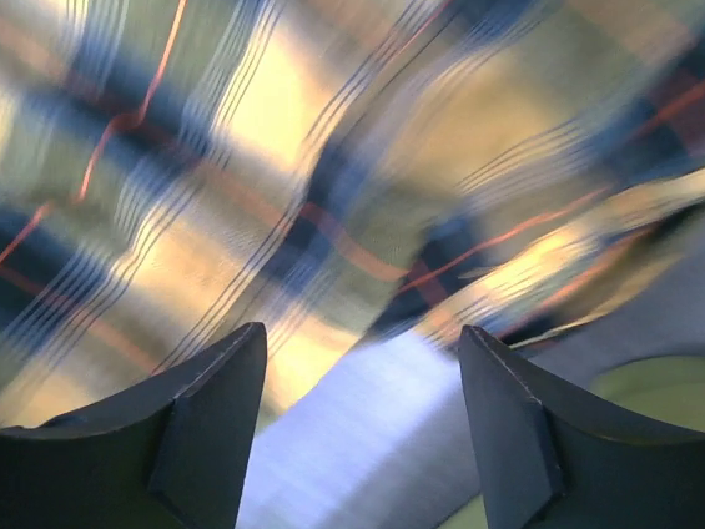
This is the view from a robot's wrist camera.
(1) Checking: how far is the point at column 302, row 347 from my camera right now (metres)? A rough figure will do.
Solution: 0.27 metres
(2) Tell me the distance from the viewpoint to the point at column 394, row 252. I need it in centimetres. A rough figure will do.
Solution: 22 centimetres
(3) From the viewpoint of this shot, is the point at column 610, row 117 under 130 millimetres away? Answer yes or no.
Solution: no
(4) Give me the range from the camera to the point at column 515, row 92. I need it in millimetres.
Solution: 187 millimetres
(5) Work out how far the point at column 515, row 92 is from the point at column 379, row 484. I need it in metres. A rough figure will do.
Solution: 0.25 metres
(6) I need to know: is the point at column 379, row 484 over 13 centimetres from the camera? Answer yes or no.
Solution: yes
